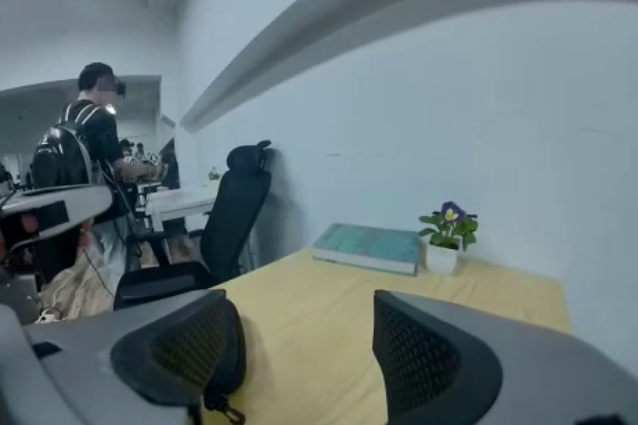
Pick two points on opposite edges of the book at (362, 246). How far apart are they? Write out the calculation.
Actual size ≈ 24.7 cm
Endpoints: (318, 240), (418, 254)
Size in pixels = √((418 − 318)² + (254 − 240)²) = 101 px
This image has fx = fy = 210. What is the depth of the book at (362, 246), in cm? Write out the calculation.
Distance = focal length × actual size / size in pixels = 210 × 24.7 / 101 = 51.4 cm
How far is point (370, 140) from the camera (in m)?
0.623
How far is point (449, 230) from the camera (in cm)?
37.9
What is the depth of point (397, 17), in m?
0.460
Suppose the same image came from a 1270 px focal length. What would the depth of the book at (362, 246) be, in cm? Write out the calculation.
Distance = focal length × actual size / size in pixels = 1270 × 24.7 / 101 = 310.6 cm
